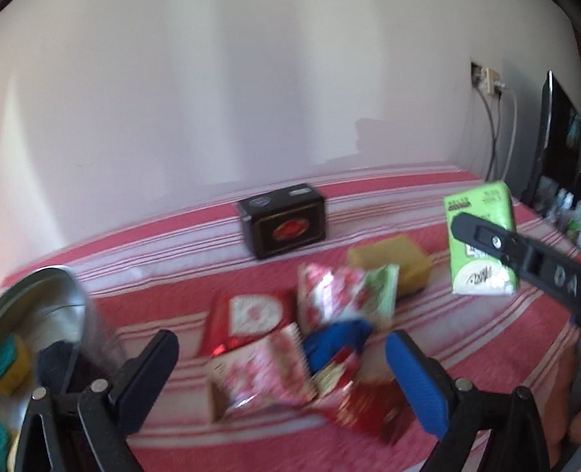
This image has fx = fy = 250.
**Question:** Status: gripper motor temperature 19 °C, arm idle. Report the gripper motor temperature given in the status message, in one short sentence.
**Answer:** The gripper motor temperature is 19 °C.

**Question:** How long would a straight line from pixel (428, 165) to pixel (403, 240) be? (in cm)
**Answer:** 42.0 cm

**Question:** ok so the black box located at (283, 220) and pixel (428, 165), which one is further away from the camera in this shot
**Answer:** Pixel (428, 165), I'd say.

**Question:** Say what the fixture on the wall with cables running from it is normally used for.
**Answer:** Supplying electrical power

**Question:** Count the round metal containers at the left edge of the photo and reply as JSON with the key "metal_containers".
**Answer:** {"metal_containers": 1}

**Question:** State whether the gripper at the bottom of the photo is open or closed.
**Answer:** Open

